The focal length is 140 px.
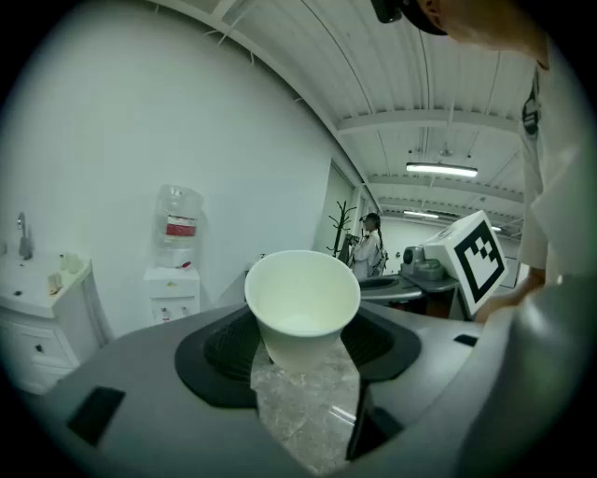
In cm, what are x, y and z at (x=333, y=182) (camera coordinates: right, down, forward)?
(65.7, -107.3, 258.4)

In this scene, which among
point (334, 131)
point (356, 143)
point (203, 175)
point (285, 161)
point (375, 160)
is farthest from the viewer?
point (375, 160)

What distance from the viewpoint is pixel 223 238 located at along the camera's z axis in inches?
40.54

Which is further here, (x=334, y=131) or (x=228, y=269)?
(x=334, y=131)

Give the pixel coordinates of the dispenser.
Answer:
[171, 291]

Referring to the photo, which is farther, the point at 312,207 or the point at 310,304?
the point at 312,207

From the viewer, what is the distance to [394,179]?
2.921 metres

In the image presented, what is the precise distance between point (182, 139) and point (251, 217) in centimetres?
79.6

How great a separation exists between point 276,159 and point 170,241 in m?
1.162

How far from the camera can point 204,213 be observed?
889 mm

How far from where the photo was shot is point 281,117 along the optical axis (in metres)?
1.206

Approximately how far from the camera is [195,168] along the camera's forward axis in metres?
0.774

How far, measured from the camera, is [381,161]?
2.468 metres

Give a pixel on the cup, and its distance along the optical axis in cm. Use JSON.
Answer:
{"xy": [304, 304], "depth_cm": 9.6}

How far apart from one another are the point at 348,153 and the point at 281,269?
277.2 centimetres

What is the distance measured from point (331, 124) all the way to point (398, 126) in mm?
874

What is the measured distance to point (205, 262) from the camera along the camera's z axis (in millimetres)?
941

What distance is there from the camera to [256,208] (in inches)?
47.99

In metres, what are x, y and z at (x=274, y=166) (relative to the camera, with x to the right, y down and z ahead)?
(-0.244, -0.702, 1.289)
